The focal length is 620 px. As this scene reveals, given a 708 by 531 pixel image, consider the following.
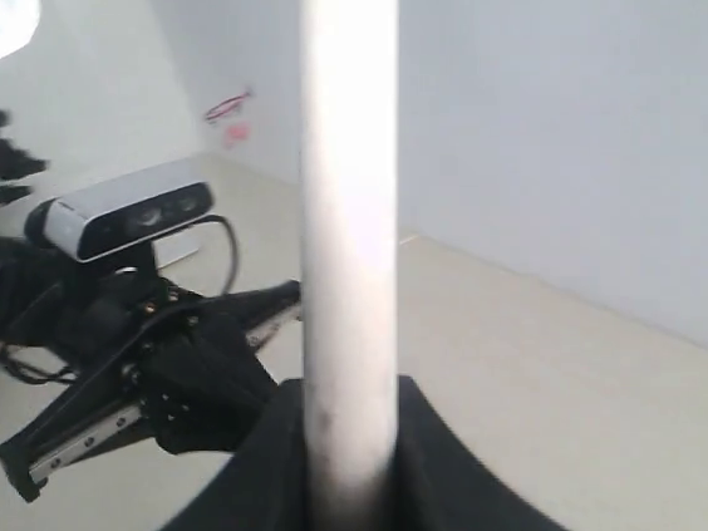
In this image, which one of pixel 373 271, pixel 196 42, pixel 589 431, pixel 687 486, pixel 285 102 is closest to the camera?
pixel 373 271

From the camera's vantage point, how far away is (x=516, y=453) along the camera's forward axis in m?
0.55

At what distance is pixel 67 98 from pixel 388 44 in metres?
1.46

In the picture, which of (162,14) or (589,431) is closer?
(589,431)

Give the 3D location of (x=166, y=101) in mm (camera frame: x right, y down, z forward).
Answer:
(-460, -404, 1504)

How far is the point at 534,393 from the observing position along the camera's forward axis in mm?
607

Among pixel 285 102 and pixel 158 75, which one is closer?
pixel 285 102

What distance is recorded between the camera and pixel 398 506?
9.1cm

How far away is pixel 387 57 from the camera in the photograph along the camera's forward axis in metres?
0.08

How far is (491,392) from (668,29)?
1.164ft

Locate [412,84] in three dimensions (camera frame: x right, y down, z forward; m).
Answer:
(0.073, -0.227, 0.777)

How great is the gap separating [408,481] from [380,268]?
2.9 cm

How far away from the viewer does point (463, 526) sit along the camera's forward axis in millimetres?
70

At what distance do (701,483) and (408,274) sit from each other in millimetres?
473

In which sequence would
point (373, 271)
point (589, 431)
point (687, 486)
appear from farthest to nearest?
1. point (589, 431)
2. point (687, 486)
3. point (373, 271)

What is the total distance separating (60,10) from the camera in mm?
1268

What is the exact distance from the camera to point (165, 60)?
146.8cm

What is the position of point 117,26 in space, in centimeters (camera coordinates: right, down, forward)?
(-52.5, -52.9, 136.0)

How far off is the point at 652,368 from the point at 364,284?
0.59 metres

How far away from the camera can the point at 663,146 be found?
0.53m

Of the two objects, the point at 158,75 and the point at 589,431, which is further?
the point at 158,75

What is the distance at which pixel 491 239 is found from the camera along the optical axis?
0.79 m

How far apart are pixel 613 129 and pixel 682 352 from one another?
8.68 inches
